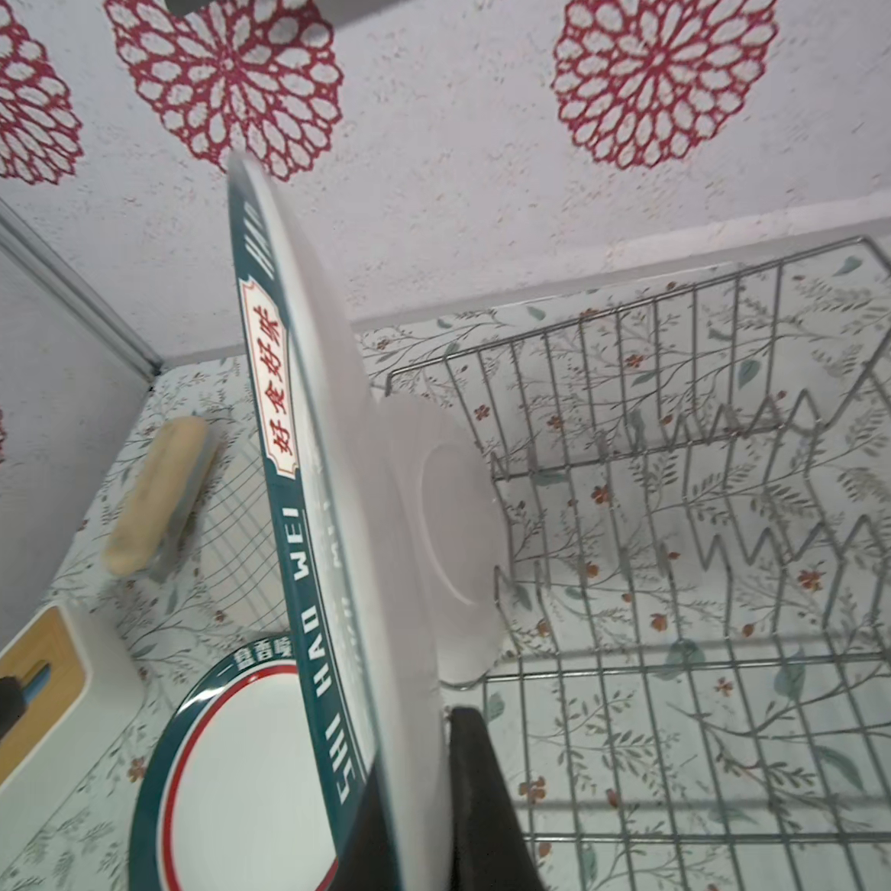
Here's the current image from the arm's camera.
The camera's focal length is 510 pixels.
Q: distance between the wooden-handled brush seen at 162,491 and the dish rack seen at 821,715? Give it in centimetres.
57.3
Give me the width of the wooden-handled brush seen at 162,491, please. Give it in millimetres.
67
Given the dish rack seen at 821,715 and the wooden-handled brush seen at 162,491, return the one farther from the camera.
wooden-handled brush
